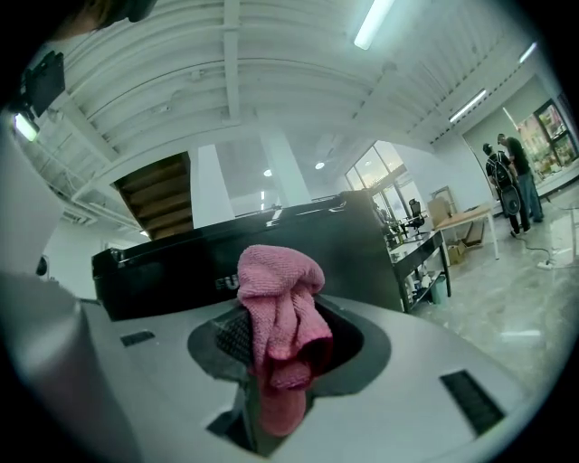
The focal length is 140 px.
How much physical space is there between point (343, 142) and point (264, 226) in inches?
268.45

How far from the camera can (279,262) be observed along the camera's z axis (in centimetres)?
7.8

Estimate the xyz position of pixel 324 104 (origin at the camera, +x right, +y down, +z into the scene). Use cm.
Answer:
(51.9, -179.5, 151.4)

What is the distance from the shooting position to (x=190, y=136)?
1167mm

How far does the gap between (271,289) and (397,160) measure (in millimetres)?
6609

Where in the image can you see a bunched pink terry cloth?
[280,290]

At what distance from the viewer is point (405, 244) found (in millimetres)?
1320

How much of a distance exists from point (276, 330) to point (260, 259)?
1.75 inches

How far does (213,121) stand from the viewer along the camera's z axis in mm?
1206

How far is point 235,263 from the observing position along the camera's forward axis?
129 mm

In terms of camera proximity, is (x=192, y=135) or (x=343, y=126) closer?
(x=192, y=135)

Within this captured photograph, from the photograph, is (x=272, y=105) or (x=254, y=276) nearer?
(x=254, y=276)

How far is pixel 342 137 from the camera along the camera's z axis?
4905 mm

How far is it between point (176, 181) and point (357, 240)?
243.1 cm

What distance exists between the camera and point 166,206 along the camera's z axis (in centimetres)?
176.3

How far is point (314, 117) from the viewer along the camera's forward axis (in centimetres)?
157.9

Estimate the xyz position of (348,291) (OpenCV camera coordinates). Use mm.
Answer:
(78, 80, 157)

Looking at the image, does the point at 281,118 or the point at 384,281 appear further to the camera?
the point at 281,118
